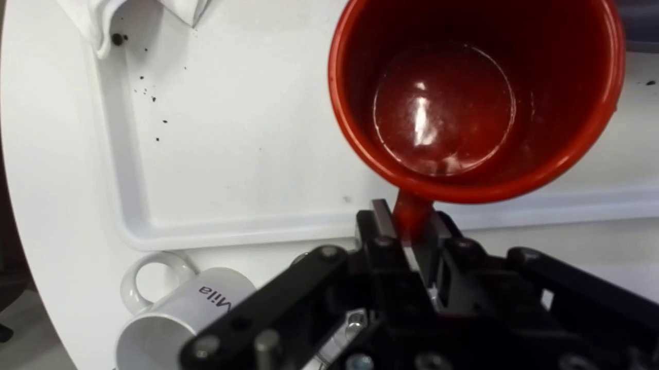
between the point at [158, 62] and the point at [482, 18] which is further from camera
A) the point at [158, 62]
B) the point at [482, 18]
A)

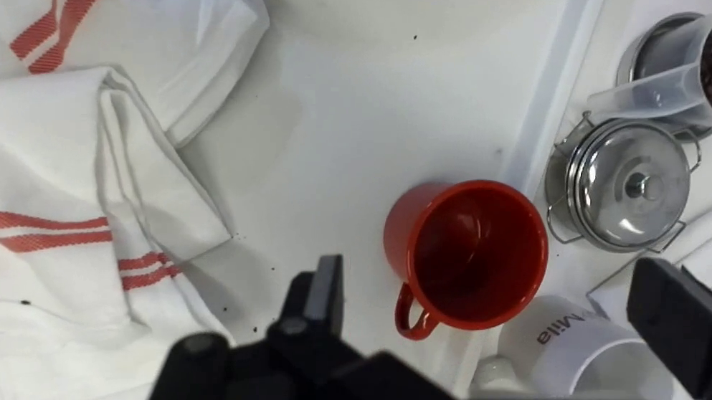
between the white mug located at [565, 354] and the red cup located at [467, 256] which is further from camera
A) the white mug
B) the red cup
B)

